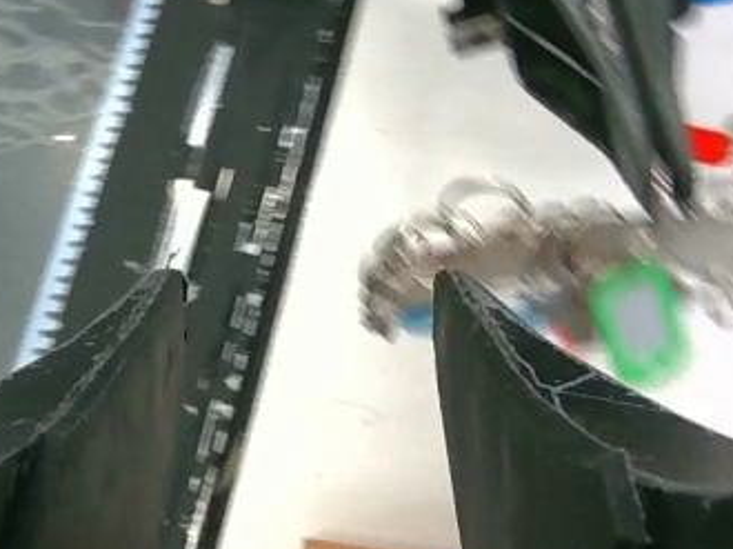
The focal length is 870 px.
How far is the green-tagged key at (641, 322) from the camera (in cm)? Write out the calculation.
Real size ≈ 2.2 cm
Endpoints: (597, 335), (681, 312)
Size in pixels = sqrt((681 - 597)^2 + (335 - 312)^2) = 87 px
Distance from the camera = focal length * real size / size in pixels = 870 * 2.2 / 87 = 22.0 cm
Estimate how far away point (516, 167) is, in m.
0.545
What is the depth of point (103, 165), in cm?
53.5
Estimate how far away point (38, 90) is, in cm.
54.8
